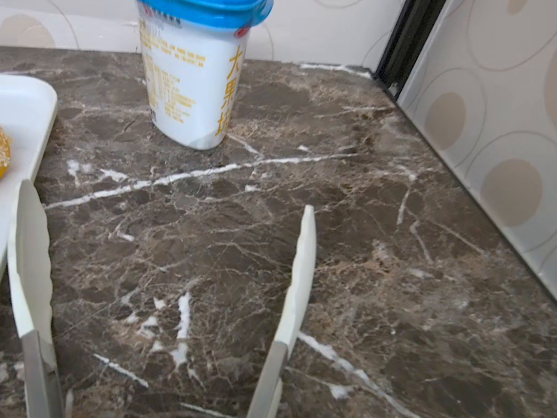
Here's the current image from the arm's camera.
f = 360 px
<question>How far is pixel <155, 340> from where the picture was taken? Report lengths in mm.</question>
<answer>The camera is 165 millimeters from pixel <155, 340>.</answer>
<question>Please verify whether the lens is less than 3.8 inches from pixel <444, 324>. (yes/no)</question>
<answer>No</answer>
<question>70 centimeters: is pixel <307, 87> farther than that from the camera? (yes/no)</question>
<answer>No</answer>
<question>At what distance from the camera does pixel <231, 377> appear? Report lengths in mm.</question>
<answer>Estimated at 162 millimeters.</answer>
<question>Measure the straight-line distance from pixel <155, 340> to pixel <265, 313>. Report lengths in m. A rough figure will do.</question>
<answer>I'd say 0.06 meters.</answer>
